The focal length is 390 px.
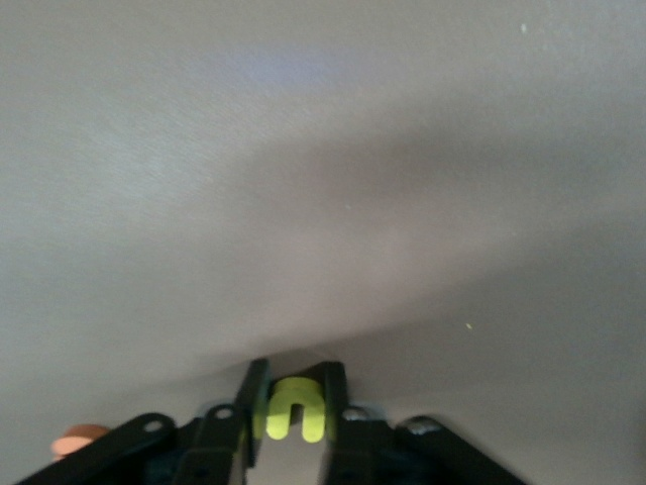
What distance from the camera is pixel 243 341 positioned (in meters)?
0.153

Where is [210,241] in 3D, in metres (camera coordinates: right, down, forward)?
(-0.043, -0.001, 0.145)

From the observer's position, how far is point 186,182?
0.141 meters

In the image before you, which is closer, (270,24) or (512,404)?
(270,24)

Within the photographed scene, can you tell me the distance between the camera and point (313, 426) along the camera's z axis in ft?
0.485

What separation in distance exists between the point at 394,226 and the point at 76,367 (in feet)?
0.463

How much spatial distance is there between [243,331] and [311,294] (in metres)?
0.031

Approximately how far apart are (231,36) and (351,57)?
0.041 metres

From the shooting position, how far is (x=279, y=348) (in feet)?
0.500

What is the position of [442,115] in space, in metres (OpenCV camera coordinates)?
(0.039, -0.043, 0.131)

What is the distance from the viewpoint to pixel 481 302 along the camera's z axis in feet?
0.472

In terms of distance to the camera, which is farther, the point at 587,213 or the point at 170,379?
the point at 170,379

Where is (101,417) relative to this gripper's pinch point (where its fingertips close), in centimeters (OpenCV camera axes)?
(-8.4, 1.4, 0.1)

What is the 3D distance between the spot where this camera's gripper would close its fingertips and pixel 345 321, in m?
0.039

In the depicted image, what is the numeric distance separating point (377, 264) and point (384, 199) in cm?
2.4

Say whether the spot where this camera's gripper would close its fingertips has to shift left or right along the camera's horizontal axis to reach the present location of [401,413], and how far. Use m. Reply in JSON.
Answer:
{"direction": "right", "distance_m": 0.041}

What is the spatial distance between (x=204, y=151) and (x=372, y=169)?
0.060m

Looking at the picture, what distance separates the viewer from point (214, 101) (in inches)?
5.27

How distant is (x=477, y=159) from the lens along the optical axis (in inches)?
5.23

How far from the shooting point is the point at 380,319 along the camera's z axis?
148 mm

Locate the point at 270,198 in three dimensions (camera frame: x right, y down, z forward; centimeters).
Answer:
(-2.0, -1.6, 14.0)

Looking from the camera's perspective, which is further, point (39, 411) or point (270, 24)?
point (39, 411)

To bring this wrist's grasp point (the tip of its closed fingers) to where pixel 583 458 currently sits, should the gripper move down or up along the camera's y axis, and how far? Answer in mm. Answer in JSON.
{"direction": "down", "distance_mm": 26}

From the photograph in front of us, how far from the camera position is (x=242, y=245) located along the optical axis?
144 millimetres

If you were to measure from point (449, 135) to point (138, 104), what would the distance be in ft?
0.354
